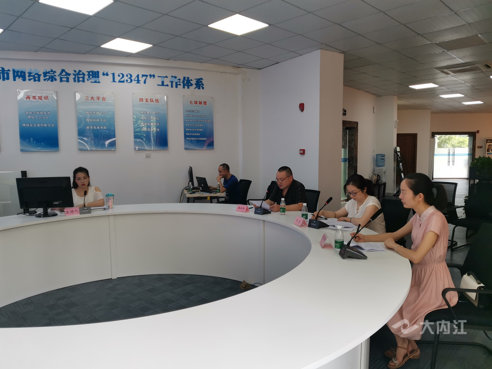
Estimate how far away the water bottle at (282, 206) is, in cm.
407.5
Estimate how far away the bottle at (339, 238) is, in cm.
245.2
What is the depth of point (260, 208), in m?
4.020
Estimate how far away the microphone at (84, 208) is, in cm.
420.5
